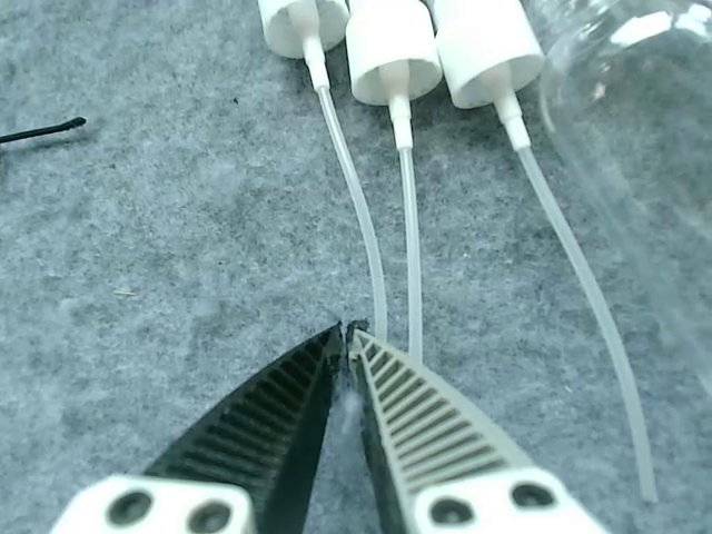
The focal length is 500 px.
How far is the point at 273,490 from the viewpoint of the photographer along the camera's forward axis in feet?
0.274

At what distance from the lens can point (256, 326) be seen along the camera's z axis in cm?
14.3

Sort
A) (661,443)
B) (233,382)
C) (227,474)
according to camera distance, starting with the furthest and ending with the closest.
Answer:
(233,382) → (661,443) → (227,474)

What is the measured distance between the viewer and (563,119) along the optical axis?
131mm

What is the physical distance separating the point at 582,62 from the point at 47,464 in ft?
0.624

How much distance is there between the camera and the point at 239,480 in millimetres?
85

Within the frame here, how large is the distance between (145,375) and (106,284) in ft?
0.099

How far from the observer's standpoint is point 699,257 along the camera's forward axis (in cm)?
12.3

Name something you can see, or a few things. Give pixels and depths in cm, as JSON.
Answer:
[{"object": "dip tube", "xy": [369, 246], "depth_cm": 13.8}]

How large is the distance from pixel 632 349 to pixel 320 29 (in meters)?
0.115

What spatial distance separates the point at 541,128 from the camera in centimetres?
13.2

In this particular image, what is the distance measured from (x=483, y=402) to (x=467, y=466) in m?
0.048

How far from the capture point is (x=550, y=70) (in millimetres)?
132

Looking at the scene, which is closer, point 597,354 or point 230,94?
point 597,354

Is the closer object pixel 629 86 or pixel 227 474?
pixel 227 474

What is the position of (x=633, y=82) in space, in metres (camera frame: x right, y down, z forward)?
(0.069, -0.045, 0.125)

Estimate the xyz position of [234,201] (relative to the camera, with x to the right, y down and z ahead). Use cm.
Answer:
(-3.5, -1.9, 14.6)

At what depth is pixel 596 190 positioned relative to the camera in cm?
12.8
